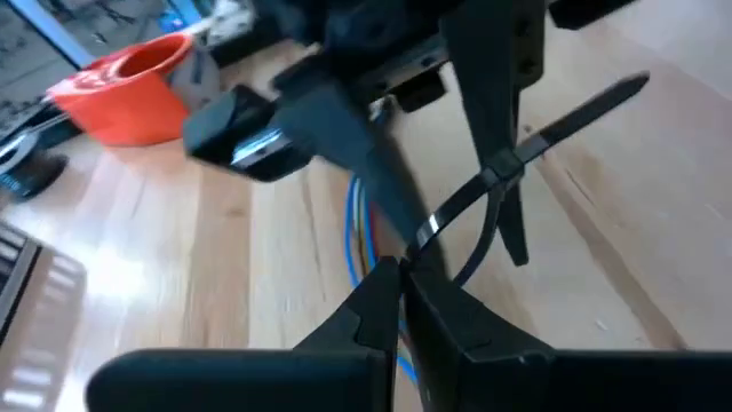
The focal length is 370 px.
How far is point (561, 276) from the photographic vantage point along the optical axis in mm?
157

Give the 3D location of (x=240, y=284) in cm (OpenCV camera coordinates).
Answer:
(-7.4, 4.4, 21.4)

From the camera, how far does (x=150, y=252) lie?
0.260m

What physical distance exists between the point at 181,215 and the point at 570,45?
296 millimetres

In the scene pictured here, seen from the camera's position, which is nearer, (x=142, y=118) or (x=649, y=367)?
(x=649, y=367)

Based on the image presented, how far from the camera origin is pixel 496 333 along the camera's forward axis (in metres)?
0.062

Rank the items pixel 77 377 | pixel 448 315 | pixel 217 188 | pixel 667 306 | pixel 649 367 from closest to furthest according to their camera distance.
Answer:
pixel 649 367, pixel 448 315, pixel 667 306, pixel 77 377, pixel 217 188

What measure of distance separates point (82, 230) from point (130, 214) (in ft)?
0.165

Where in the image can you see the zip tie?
[502,172]

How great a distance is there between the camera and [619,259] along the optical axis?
153mm

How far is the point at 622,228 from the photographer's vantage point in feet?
0.527

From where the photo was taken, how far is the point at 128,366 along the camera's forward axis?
0.035 meters

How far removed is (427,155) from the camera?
0.226 m

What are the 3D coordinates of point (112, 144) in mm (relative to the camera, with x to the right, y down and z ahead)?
(-265, -67, 380)

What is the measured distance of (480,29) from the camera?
0.351ft

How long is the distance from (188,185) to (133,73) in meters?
0.153

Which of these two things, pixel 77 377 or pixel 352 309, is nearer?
pixel 352 309

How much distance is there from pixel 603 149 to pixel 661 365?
18.5 cm
